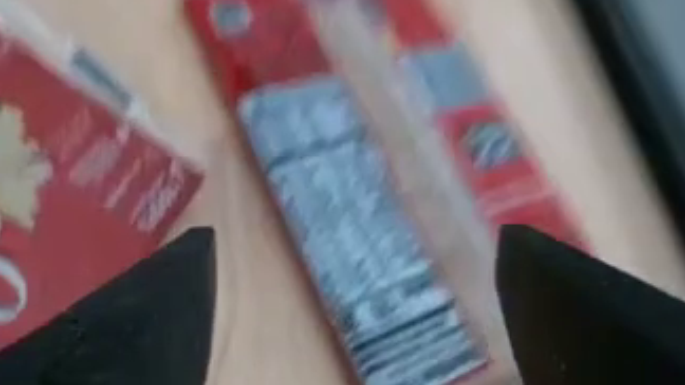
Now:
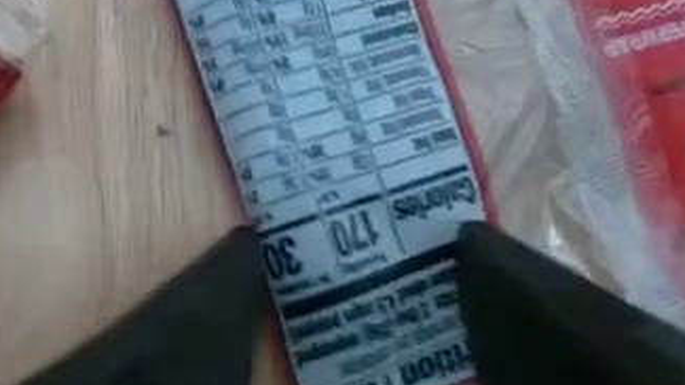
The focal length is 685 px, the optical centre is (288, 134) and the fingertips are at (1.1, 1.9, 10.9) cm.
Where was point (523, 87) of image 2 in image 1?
[452, 232]
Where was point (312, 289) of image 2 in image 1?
[366, 336]
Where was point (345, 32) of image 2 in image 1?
[365, 207]
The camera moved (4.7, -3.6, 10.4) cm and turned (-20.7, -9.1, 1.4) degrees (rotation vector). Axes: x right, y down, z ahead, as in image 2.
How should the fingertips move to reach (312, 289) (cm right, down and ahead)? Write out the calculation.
Same point in image 1: (366, 336)
Lens distortion: small
Without the rotation = (366, 336) rotated by (20.7, 9.1, -1.4) degrees = (477, 81)
Parallax in y = 81 − 289 = -208 px
Pixels from centre = 81 − 134 = -53 px
Depth = (focal length × move down − pixels from centre × move ahead) ÷ parallax = (685 × (-3.6) − (-53) × 10.4) ÷ (-208) = (-2466 − (-551.2)) ÷ (-208) = -1914.8 ÷ (-208) = 9.2 cm
Right of the camera = (x − centre x) × depth ÷ focal length = (312 − 288) × 9.2 ÷ 685 = 0.3 cm
Down from the camera = (y − centre y) × depth ÷ focal length = (289 − 134) × 9.2 ÷ 685 = 2.1 cm
From the fingertips = (right, down, depth) − fingertips = (0.3, 2.1, 9.2) − (1.1, 1.9, 10.9) = (-0.8, 0.2, -1.7) cm
Would closing now pinch that exact spot? yes
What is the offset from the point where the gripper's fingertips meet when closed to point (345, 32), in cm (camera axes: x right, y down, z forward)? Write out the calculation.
Same point in image 1: (365, 207)
Lens distortion: small
Without the rotation = (365, 207) rotated by (20.7, 9.1, -1.4) degrees = (482, -50)
Parallax in x = 482 − 345 = 137 px
Pixels from centre = 482 − 288 = 194 px
Depth = (focal length × move right − pixels from centre × move ahead) ÷ parallax = (685 × 4.7 − 194 × 10.4) ÷ 137 = (3219.5 − 2017.6) ÷ 137 = 1201.9 ÷ 137 = 8.8 cm
Right of the camera = (x − centre x) × depth ÷ focal length = (345 − 288) × 8.8 ÷ 685 = 0.7 cm
Down from the camera = (y − centre y) × depth ÷ focal length = (32 − 134) × 8.8 ÷ 685 = -1.3 cm
From the fingertips = (right, down, depth) − fingertips = (0.7, -1.3, 8.8) − (1.1, 1.9, 10.9) = (-0.4, -3.2, -2.1) cm
Would closing now pinch that exact spot? no
